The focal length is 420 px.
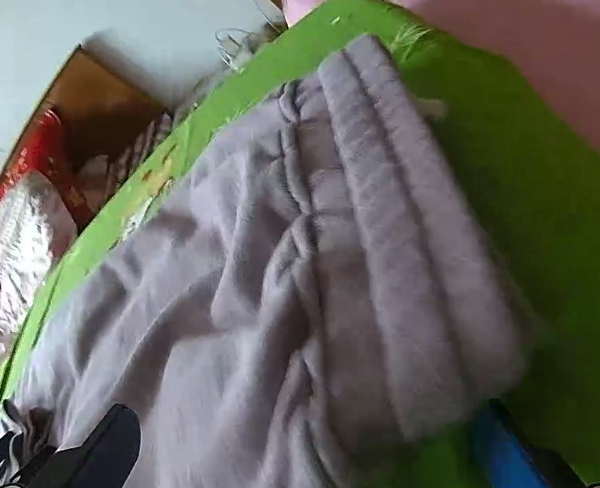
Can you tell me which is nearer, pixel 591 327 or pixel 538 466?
pixel 538 466

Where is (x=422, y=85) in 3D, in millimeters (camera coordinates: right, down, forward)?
(74, -99, 242)

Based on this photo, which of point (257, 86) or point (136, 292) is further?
point (257, 86)

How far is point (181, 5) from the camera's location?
139.5cm

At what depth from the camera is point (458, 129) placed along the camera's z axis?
7.96 inches

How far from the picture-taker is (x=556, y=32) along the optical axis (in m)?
0.305

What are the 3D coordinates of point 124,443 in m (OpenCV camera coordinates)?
(-0.046, 0.051, 0.095)

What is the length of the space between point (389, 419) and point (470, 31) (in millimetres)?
429

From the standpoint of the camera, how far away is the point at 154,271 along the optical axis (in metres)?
0.271

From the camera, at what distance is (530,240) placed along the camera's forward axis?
0.475ft

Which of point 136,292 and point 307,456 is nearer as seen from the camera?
point 307,456

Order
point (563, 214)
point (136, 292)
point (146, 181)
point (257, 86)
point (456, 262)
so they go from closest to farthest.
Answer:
point (456, 262), point (563, 214), point (136, 292), point (257, 86), point (146, 181)

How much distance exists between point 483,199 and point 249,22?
5.211 ft

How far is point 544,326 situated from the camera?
12.4 centimetres

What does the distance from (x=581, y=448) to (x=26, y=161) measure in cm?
187.8

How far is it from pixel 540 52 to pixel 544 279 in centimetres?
28.2

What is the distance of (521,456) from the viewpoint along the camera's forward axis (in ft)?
0.254

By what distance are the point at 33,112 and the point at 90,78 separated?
325 mm

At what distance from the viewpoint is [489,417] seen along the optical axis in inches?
3.89

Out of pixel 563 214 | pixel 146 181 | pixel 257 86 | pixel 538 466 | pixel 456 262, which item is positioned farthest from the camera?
pixel 146 181

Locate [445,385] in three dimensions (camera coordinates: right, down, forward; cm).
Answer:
(3.8, 3.6, 10.2)

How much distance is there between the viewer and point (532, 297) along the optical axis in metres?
0.132

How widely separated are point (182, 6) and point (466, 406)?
1687 mm
